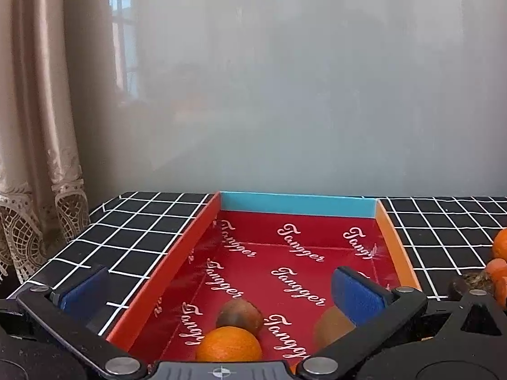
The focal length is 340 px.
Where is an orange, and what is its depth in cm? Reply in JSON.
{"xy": [228, 343], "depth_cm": 18.1}
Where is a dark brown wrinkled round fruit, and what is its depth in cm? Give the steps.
Location: (238, 312)
Opposite edges: (219, 311), (263, 319)
Size in pixels = √((263 − 219)² + (319 − 311)²) = 45 px
True size ≈ 3.1 cm
Distance = focal length × true size ÷ size in pixels = 340 × 3.1 ÷ 45 = 23.4 cm
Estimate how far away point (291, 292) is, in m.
0.280
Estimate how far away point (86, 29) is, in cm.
53.8
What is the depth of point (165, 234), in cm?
40.4
